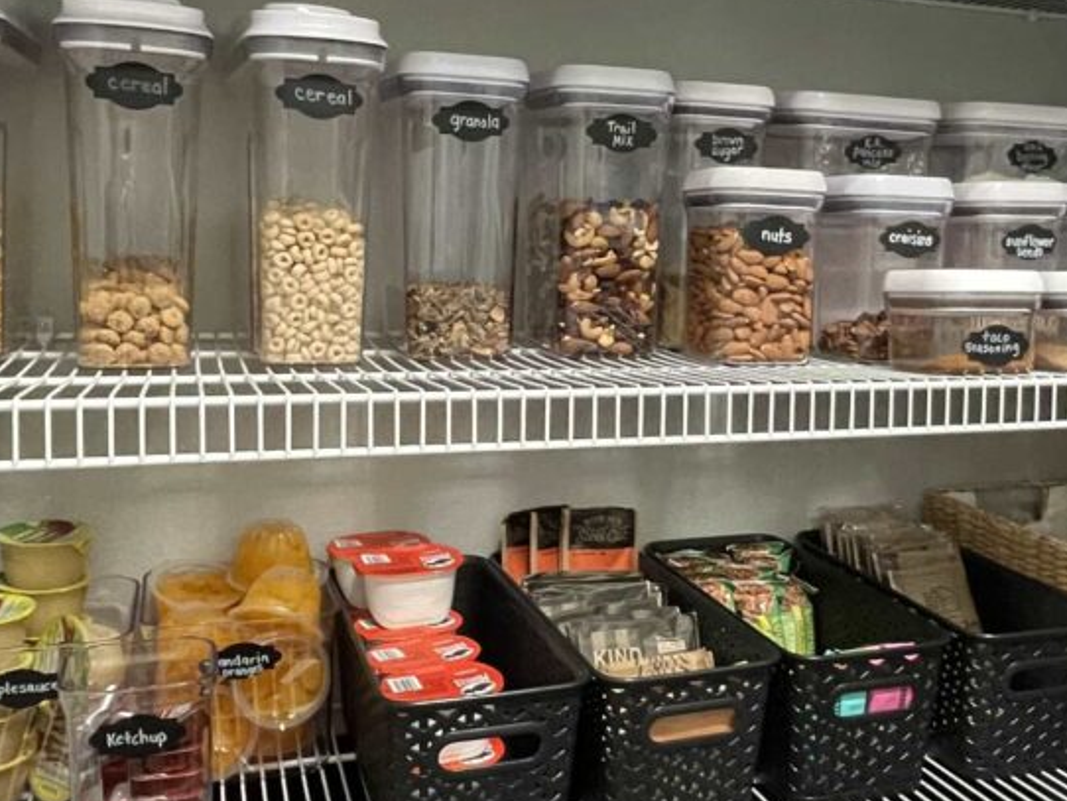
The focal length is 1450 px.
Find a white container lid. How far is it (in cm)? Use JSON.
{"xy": [857, 109], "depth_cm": 121.1}
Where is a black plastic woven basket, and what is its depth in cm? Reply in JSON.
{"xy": [514, 715], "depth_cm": 98.9}
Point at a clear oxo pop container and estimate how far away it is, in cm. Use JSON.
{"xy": [132, 172], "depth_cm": 99.7}
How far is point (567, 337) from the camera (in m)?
1.09
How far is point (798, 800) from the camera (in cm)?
110.4
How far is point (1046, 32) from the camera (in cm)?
147.3
